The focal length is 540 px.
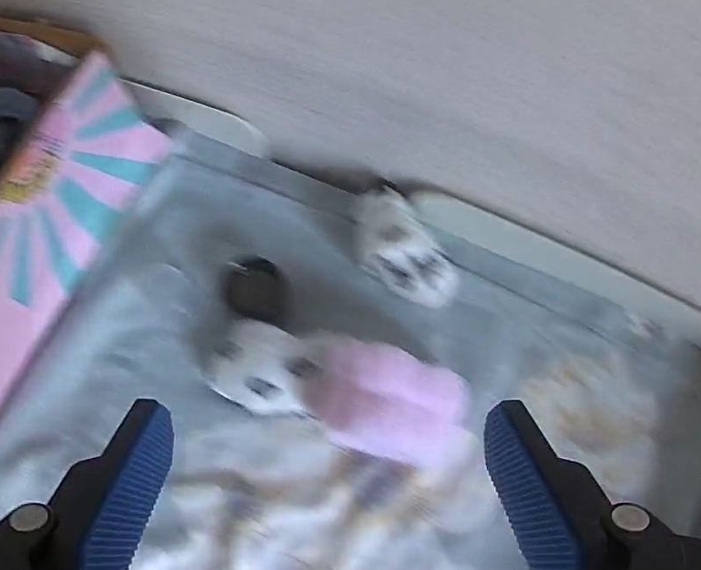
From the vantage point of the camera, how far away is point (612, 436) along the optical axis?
11.22 inches

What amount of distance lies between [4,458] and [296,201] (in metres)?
0.26

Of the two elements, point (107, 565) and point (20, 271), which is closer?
point (107, 565)

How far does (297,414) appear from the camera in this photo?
293 millimetres

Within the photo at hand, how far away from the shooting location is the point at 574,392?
0.29 meters

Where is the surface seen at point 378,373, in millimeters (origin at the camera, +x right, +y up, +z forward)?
(13, -41, 247)

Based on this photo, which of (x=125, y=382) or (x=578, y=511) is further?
(x=125, y=382)

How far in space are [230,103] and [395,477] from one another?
0.24 meters

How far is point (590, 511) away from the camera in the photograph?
0.08m

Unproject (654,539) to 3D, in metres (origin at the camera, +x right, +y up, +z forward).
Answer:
(0.048, -0.040, 0.067)

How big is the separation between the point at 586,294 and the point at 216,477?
246 millimetres

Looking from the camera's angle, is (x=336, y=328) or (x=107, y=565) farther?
(x=336, y=328)

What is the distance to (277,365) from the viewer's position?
25.7 cm

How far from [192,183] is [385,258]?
14.0 cm

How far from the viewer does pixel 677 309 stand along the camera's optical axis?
28.0cm

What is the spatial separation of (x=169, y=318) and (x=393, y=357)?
0.14 m

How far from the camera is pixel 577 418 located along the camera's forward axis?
0.951 ft

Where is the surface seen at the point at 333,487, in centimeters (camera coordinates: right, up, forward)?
(-0.8, -11.2, 28.2)

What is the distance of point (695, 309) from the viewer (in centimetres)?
27.3

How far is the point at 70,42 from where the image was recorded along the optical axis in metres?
0.27

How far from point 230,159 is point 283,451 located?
0.607 ft
